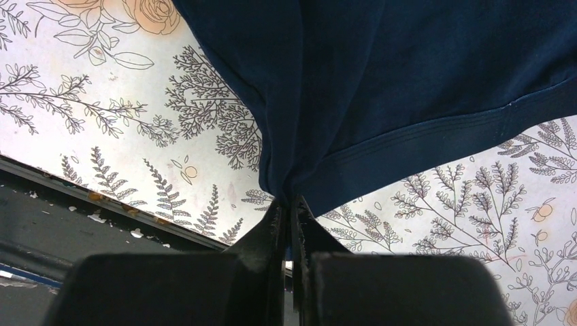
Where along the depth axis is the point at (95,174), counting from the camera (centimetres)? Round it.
approx. 18 cm
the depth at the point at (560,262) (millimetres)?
approx. 210 mm
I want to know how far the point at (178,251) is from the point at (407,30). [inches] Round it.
approx. 8 in
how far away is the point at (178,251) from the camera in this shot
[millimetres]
approx. 196 mm
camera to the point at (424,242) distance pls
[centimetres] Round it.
approx. 20 cm
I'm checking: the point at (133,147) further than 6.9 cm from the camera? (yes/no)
yes
